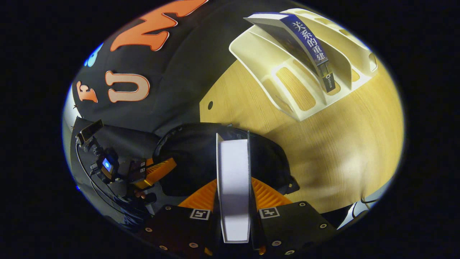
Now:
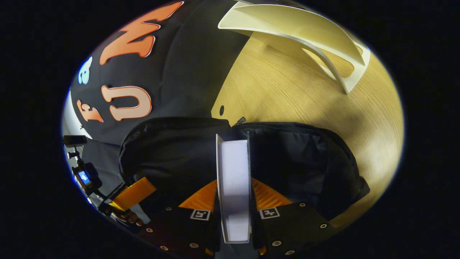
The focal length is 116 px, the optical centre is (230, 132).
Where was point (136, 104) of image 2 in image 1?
[134, 89]
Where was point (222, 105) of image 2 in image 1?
[211, 101]
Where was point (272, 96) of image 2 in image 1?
[252, 107]
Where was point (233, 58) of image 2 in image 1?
[230, 62]
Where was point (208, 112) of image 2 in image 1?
[197, 103]
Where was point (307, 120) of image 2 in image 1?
[269, 130]
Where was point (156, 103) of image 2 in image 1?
[153, 91]
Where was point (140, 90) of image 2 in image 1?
[142, 78]
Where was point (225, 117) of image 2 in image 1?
[211, 112]
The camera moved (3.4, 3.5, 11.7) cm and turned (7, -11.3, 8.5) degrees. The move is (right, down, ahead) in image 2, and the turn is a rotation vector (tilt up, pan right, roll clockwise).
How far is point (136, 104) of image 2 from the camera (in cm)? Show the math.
Same point in image 1: (134, 89)
Lens distortion: too large to triangulate
Depth ≈ 44.7 cm
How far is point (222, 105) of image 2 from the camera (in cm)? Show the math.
Same point in image 1: (211, 101)
Lens distortion: too large to triangulate
Depth ≈ 56.9 cm
